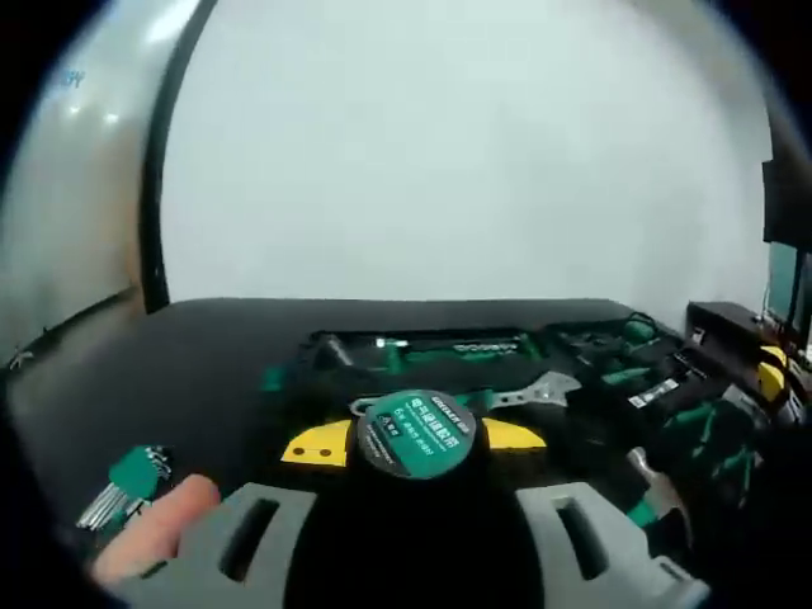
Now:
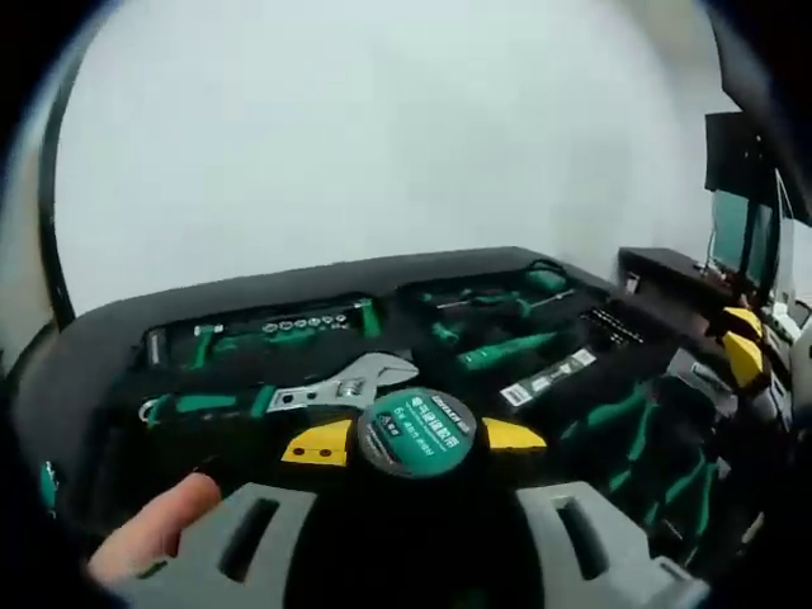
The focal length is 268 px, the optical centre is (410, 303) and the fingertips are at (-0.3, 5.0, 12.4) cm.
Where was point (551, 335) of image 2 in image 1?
[648, 369]
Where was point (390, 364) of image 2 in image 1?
[563, 379]
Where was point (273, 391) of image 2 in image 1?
[492, 393]
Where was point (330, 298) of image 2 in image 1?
[492, 330]
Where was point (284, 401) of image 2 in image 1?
[502, 401]
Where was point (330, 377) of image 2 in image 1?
[527, 386]
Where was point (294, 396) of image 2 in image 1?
[508, 398]
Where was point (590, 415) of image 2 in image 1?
[678, 415]
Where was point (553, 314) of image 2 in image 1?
[648, 354]
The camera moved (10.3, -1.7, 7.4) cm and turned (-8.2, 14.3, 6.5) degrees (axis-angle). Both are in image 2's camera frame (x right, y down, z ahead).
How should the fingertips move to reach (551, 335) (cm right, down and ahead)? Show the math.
Match in image 1: (648, 369)
Lens distortion: too large to triangulate
Estimated depth ≈ 21.9 cm
Right of the camera ≈ 12.8 cm
Down from the camera ≈ 2.9 cm
Offset = (right, down, depth) − fingertips = (12.8, 2.9, 21.9) − (-0.3, 5.0, 12.4) = (13.1, -2.1, 9.5) cm
Would closing now pinch that exact spot? no
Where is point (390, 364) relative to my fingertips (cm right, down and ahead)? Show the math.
Match in image 1: (563, 379)
Lens distortion: too large to triangulate
Estimated depth ≈ 17.7 cm
Right of the camera = (x − centre x) × depth ÷ focal length = (390 − 410) × 17.7 ÷ 268 = -1.3 cm
Down from the camera = (y − centre y) × depth ÷ focal length = (364 − 303) × 17.7 ÷ 268 = 4.0 cm
Offset = (right, down, depth) − fingertips = (-1.3, 4.0, 17.7) − (-0.3, 5.0, 12.4) = (-1.0, -1.0, 5.3) cm
Would closing now pinch that exact spot? no
